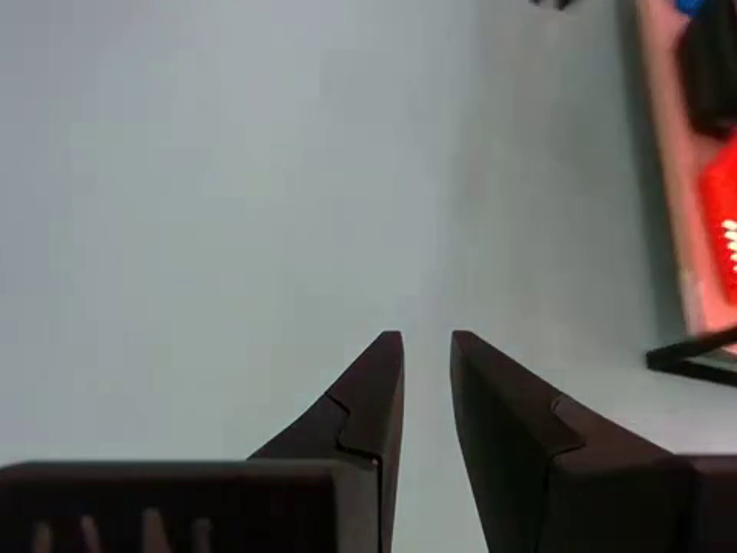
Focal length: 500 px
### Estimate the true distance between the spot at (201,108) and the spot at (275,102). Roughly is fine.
4 centimeters

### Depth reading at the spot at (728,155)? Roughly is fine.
29 centimeters

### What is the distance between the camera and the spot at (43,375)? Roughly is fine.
22 centimeters

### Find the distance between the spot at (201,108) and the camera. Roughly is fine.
29 centimeters

